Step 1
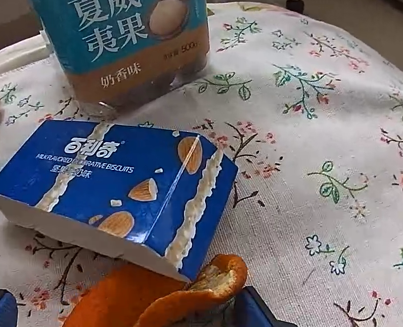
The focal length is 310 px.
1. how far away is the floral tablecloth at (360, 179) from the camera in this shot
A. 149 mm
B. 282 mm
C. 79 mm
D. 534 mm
A
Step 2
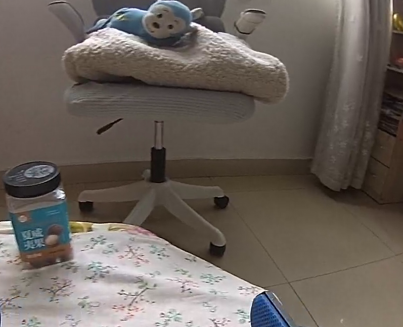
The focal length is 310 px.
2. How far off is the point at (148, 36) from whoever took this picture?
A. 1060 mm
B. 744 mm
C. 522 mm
B
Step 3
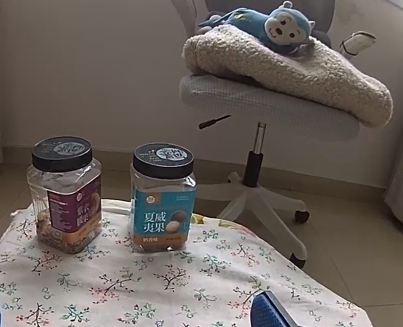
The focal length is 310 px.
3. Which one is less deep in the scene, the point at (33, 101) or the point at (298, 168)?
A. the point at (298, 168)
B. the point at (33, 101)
B
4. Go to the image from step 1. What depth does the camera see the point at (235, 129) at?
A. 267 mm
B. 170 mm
B
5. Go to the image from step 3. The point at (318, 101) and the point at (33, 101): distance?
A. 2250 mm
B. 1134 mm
B
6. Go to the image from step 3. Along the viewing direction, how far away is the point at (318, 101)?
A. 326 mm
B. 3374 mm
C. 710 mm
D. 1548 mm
C
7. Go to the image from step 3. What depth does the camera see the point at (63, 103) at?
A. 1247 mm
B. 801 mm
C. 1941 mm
A
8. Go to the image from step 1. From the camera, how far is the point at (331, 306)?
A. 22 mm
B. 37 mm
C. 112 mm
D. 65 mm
C
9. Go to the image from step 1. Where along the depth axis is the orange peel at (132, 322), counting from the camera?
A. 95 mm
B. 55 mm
A
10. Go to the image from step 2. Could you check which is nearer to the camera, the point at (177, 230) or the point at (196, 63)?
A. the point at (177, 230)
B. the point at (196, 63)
B
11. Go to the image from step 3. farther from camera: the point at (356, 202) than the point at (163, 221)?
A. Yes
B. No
A
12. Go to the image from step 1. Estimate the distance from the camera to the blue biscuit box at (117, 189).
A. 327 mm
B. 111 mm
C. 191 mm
B
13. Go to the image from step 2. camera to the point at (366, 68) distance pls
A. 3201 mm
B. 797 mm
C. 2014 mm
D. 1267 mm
D
